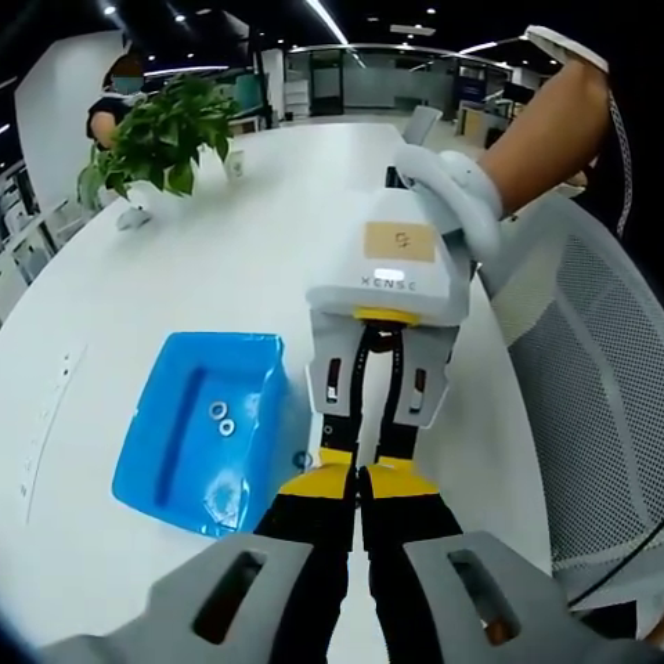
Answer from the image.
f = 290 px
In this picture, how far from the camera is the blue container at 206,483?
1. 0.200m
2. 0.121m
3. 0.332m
1.
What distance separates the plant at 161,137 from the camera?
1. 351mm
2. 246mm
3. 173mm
1.
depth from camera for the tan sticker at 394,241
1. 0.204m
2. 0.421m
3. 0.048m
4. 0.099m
4.
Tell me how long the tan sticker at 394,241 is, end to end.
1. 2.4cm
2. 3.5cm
1.
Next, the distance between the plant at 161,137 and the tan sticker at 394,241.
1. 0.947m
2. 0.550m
2.
